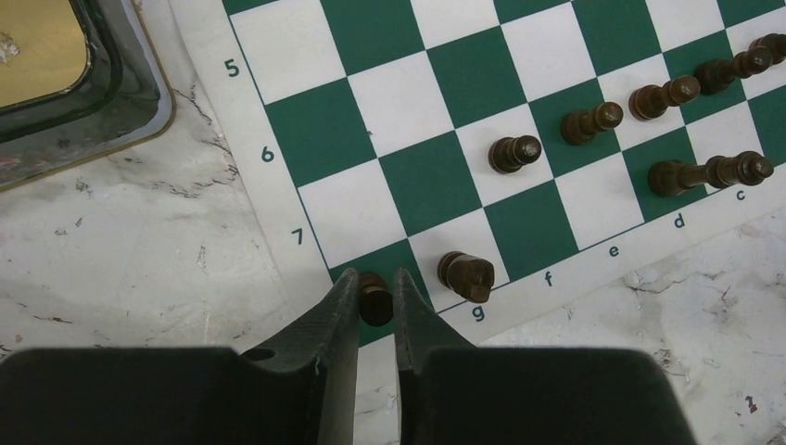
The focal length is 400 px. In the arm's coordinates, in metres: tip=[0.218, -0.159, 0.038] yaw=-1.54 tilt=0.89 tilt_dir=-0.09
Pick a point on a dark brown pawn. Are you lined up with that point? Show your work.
Dark brown pawn: at (585, 122)
Where the gripper would land if it went straight down: (370, 271)
Gap right in the picture: about 0.092 m
Gap up in the picture: about 0.063 m
Picture right, in the arm's axes = (cos(yaw), sin(yaw)) = (cos(-1.54), sin(-1.54)) = (0.031, -1.000)
Picture up, in the arm's axes = (-sin(yaw), cos(yaw)) = (1.000, 0.031)
Move = gap right * picture right + gap up * picture up = 0.092 * (0.031, -1.000) + 0.063 * (1.000, 0.031) = (0.066, -0.090) m
Target = tip + move = (0.218, -0.159) + (0.066, -0.090) = (0.284, -0.249) m
Distance to move = sqrt(0.066^2 + (-0.090)^2) = 0.112 m
Lined up (within 0.02 m)? 0.112 >= 0.02, so no
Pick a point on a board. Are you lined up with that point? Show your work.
Board: at (369, 93)
Where the gripper would land if it went straight down: (370, 271)
Gap right in the picture: about 0.000 m
Gap up in the picture: about 0.077 m
Picture right, in the arm's axes = (cos(yaw), sin(yaw)) = (cos(-1.54), sin(-1.54)) = (0.031, -1.000)
Picture up, in the arm's axes = (-sin(yaw), cos(yaw)) = (1.000, 0.031)
Move = gap right * picture right + gap up * picture up = 0.000 * (0.031, -1.000) + 0.077 * (1.000, 0.031) = (0.077, 0.002) m
Target = tip + move = (0.218, -0.159) + (0.077, 0.002) = (0.295, -0.157) m
Distance to move = sqrt(0.077^2 + 0.002^2) = 0.077 m
Lined up (within 0.02 m)? 0.077 >= 0.02, so no
